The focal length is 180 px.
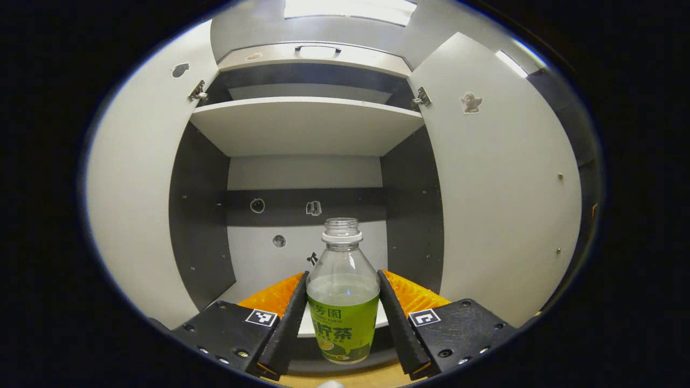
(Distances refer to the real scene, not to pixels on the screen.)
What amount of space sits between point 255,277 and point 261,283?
2.8cm

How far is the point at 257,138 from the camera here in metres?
0.345

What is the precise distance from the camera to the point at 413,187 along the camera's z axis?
1.289 feet

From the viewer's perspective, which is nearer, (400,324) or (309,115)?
(400,324)

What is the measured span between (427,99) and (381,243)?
463 mm

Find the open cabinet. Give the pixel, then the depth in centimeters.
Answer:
[306,124], 32.2 centimeters

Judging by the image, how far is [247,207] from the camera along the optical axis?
16.85 inches

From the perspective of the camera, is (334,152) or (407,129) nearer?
(407,129)

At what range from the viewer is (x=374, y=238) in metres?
0.511

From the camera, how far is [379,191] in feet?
1.762

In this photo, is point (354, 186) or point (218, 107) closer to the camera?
point (218, 107)

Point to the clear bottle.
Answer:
(343, 302)

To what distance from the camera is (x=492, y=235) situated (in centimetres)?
17.8

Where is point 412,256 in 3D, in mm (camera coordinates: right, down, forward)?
(159, 168, 390)

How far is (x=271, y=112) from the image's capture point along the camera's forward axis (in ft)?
0.846

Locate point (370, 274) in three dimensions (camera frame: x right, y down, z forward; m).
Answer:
(0.016, 0.065, 0.116)

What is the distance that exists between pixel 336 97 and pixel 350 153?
7.85 inches

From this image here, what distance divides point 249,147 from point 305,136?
157 millimetres

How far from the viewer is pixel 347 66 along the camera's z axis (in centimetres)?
28.9
